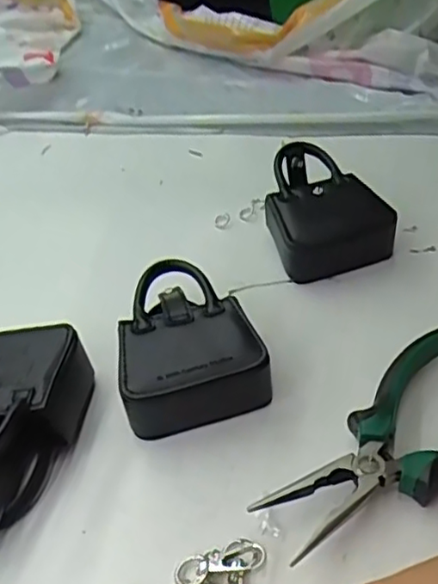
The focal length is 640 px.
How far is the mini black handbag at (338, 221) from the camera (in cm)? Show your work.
Edge pixels: (304, 141), (304, 283)
True size ≈ 9.8 cm
Apparent size = 283 - 141 = 142 px
Distance = focal length * true size / apparent size = 640 * 9.8 / 142 = 44.2 cm
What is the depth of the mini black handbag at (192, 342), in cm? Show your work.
Edge pixels: (169, 259), (169, 435)
True size ≈ 9.9 cm
Apparent size = 435 - 259 = 176 px
Distance = focal length * true size / apparent size = 640 * 9.9 / 176 = 36.0 cm
